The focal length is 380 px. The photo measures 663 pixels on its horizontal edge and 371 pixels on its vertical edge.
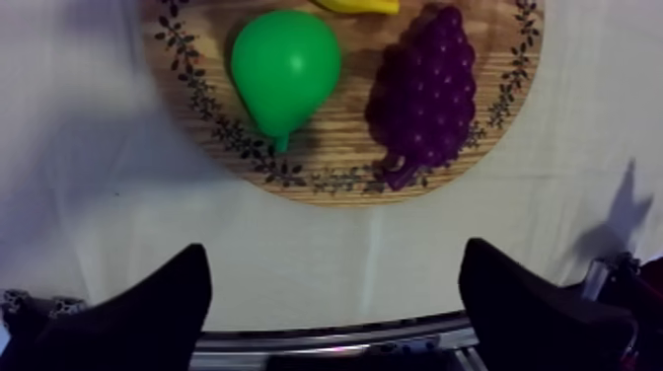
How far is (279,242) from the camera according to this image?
321 mm

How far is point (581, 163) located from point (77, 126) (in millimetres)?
503

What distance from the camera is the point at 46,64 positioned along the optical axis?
0.231 meters

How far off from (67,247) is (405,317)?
33.7 cm

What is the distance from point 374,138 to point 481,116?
99 mm

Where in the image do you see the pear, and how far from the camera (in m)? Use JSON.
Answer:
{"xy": [285, 65], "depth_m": 0.227}

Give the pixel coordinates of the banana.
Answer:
(355, 5)

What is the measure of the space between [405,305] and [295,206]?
157mm

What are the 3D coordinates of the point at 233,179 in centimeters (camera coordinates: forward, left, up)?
(29.7, 7.7, 0.8)

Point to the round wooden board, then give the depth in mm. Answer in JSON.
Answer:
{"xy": [340, 148], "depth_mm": 308}

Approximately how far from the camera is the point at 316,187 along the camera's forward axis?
1.022 ft

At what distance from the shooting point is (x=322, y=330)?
36.6cm

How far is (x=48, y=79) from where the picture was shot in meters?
0.235

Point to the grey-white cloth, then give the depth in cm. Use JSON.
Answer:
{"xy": [88, 197], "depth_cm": 27.3}

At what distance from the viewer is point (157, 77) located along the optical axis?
255 millimetres

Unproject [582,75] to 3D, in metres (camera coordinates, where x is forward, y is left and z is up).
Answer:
(0.335, -0.273, 0.123)

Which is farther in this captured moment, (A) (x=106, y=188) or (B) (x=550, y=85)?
(B) (x=550, y=85)

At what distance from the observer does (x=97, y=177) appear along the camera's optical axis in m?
0.270

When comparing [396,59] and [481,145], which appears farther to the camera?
[481,145]

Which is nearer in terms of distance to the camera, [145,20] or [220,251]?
[145,20]

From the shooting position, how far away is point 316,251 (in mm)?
330
